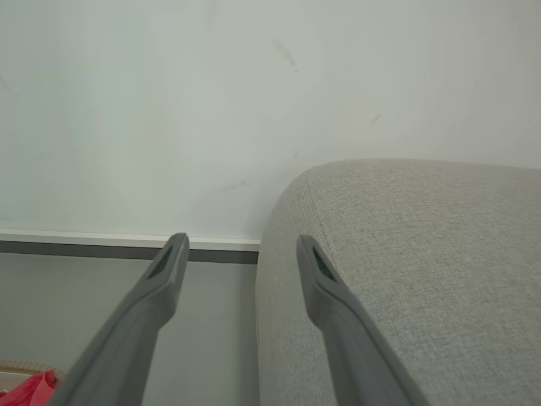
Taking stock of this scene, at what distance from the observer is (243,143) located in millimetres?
479

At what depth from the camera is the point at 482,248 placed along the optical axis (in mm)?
209

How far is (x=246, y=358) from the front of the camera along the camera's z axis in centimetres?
45.8

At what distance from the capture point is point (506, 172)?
322 mm

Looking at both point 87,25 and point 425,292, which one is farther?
point 87,25

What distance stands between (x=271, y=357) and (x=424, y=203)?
0.641 feet

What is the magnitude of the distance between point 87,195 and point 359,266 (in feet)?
1.715

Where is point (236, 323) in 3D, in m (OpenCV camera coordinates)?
(-0.066, 0.233, 0.509)

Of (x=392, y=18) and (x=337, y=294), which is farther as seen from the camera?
(x=392, y=18)

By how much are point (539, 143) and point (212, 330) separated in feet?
2.263

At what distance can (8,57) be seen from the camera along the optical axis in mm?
368

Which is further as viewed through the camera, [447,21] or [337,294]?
[447,21]

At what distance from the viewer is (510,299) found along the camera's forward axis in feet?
0.566

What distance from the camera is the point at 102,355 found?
5.5 centimetres

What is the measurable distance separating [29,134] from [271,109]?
411 millimetres

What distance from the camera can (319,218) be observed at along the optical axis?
0.270 meters

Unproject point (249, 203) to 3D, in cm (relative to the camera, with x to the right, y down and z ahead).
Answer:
(-4.4, 0.2, 54.9)

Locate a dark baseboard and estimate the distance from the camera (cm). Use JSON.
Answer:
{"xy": [26, 245], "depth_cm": 55.0}
